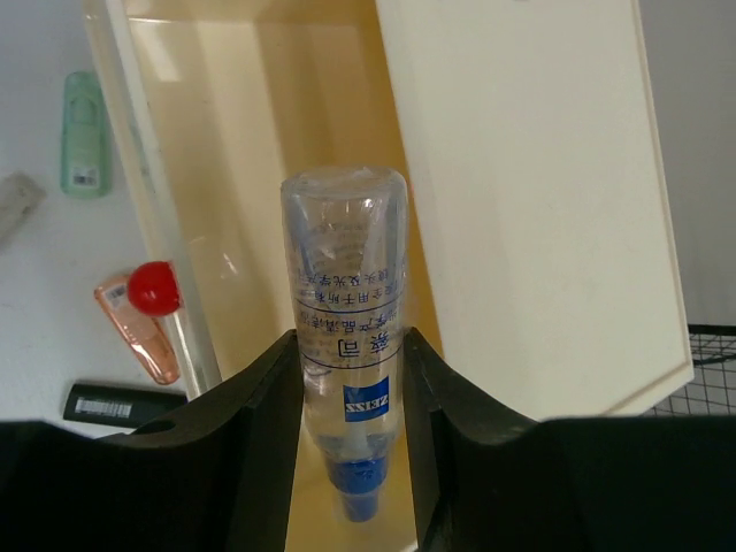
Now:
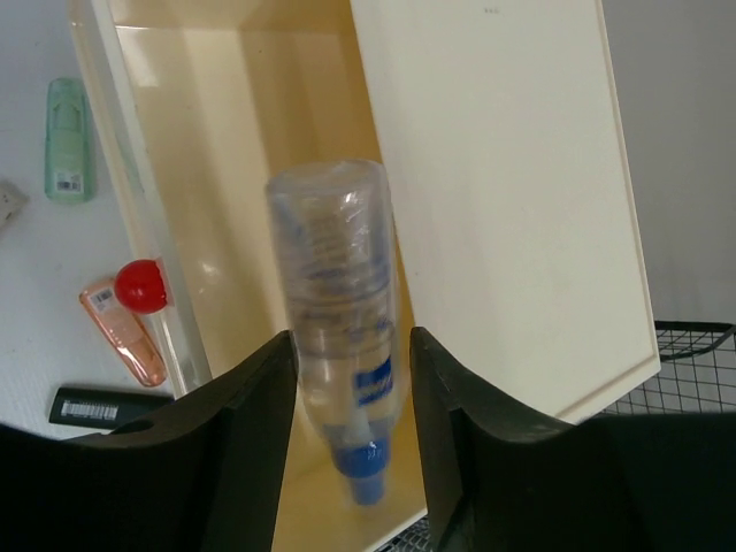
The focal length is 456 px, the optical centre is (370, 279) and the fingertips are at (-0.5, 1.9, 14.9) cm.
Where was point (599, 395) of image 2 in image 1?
[629, 403]
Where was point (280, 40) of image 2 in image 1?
[297, 33]
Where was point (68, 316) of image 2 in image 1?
[82, 312]
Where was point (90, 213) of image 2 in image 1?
[105, 208]
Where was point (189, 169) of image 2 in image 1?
[206, 163]
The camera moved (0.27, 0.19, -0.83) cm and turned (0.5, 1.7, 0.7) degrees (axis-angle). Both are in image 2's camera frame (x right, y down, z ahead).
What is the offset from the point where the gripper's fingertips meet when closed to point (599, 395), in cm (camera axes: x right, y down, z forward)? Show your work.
In image 1: (629, 403)
Lens distortion: small
Corrected for the turn = (629, 403) rotated by (-0.5, -1.7, -0.7) degrees = (613, 402)
Disparity in x = 613 - 599 = 14 px
Pixels from centre = 613 - 370 = 243 px
Depth = (focal length * move right - pixels from centre * move ahead) / disparity = (456 * 0.27 - 243 * (-0.83)) / 14 = (123.12 - (-201.69)) / 14 = 324.81 / 14 = 23.2 cm
Right of the camera: about 11.8 cm
Down from the camera: about 6.0 cm
Offset = (right, down, depth) - fingertips = (11.8, 6.0, 23.2) - (-0.5, 1.9, 14.9) = (12.3, 4.1, 8.3) cm
Would closing now pinch that exact spot? no
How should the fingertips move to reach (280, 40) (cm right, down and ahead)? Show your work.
In image 1: (297, 33)
Lens distortion: small
Corrected for the turn = (297, 33) rotated by (-0.5, -1.7, -0.7) degrees = (280, 38)
Disparity in y = 38 - 40 = -2 px, too small to triangulate
Depth: about 22.1 cm
Right of the camera = (x - centre x) * depth / focal length = (280 - 370) * 22.1 / 456 = -4.4 cm
Down from the camera = (y - centre y) * depth / focal length = (40 - 279) * 22.1 / 456 = -11.6 cm
Offset = (right, down, depth) - fingertips = (-4.4, -11.6, 22.1) - (-0.5, 1.9, 14.9) = (-3.9, -13.5, 7.2) cm
Would closing now pinch that exact spot? no
